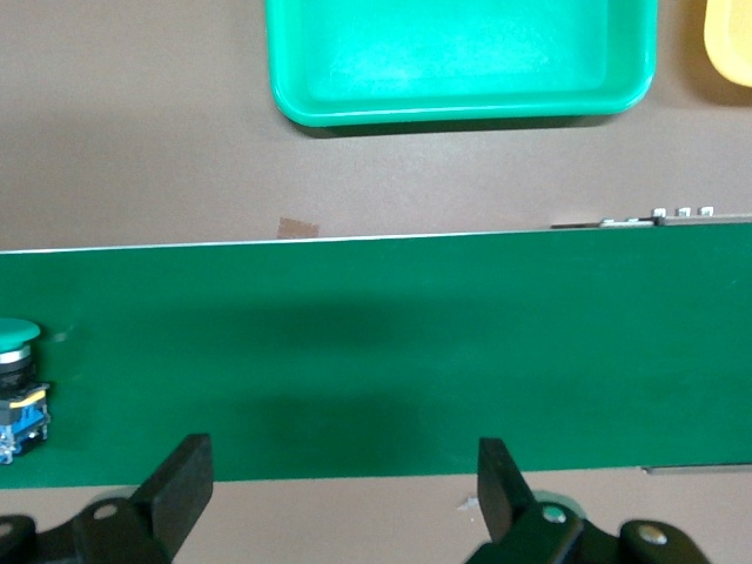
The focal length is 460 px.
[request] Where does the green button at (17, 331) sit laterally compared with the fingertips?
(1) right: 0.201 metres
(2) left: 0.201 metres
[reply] (2) left: 0.201 metres
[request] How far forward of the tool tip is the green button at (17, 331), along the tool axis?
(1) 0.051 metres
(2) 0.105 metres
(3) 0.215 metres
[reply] (2) 0.105 metres
